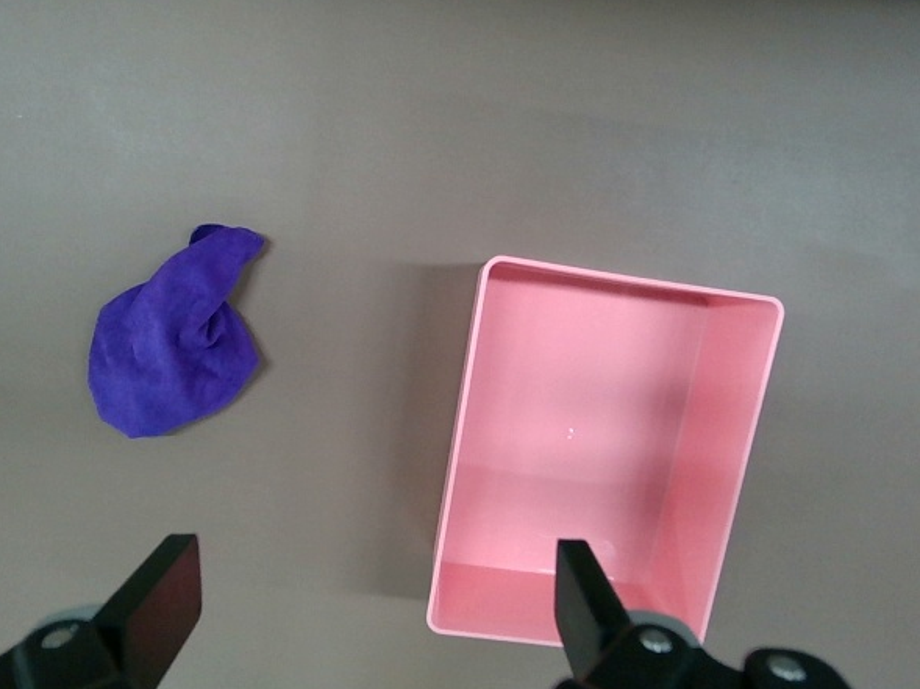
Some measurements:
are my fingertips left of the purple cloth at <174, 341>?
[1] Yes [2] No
2
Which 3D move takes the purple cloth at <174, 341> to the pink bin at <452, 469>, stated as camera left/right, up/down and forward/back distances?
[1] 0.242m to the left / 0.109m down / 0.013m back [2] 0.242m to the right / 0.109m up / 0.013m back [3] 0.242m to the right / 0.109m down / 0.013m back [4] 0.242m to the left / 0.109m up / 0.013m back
3
